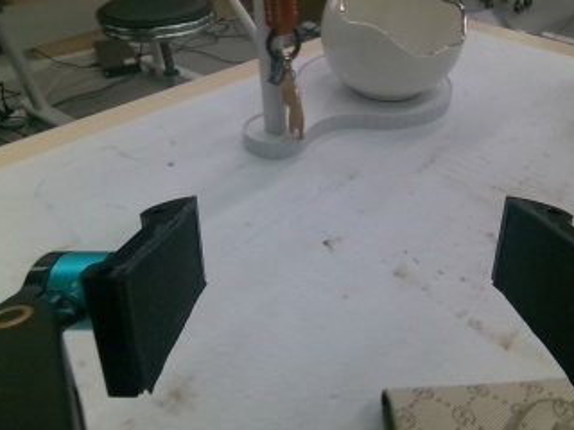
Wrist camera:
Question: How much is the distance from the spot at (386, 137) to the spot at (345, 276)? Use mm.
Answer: I'd say 175 mm.

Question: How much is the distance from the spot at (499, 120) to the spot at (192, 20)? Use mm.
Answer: I'd say 924 mm.

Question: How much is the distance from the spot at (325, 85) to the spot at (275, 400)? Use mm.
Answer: I'd say 323 mm.

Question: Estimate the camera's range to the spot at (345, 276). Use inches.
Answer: Around 9 in.

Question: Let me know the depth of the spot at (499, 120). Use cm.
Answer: Depth: 38 cm.

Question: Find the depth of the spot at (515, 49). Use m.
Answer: The depth is 0.54 m.

